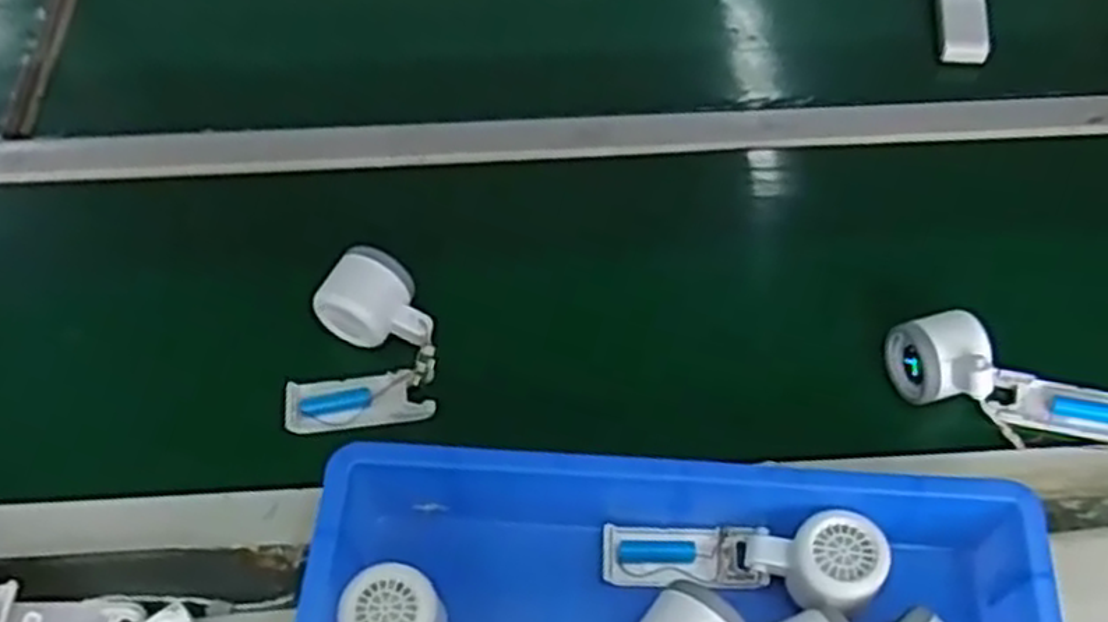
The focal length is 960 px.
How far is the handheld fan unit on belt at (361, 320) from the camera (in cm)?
70.7
